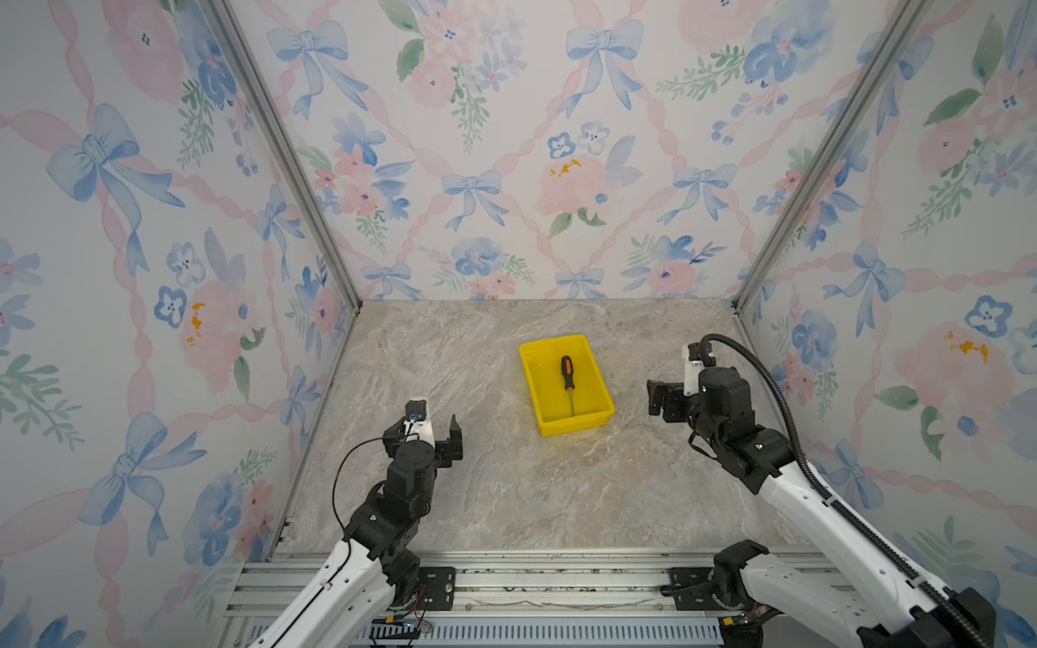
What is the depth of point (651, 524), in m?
0.833
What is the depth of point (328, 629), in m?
0.505
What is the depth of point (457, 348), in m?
1.122
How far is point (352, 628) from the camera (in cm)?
57.0
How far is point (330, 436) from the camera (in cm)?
95.7
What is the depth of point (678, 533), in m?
0.822
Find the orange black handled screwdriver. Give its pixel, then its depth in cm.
(568, 369), 103.8 cm
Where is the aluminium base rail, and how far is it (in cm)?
(502, 599), 75.1 cm
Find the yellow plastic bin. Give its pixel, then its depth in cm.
(557, 408), 99.3 cm
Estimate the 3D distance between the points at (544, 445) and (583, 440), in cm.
9.4
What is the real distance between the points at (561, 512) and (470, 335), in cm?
53.8
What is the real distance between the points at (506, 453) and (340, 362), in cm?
56.7
